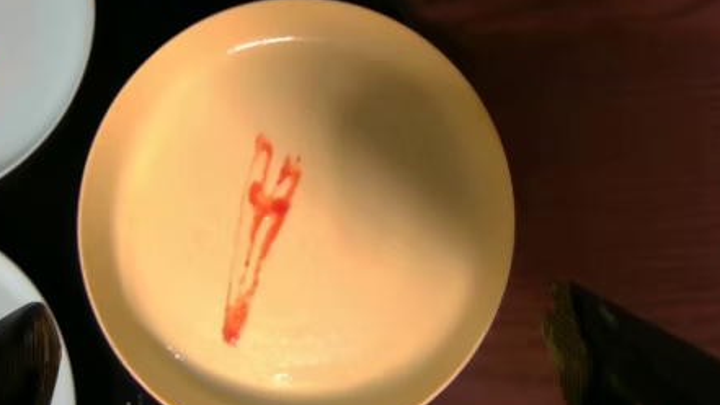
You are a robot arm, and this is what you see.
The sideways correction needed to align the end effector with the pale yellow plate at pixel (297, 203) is four millimetres to the right.
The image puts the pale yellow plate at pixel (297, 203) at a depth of two hundred thirty-eight millimetres.
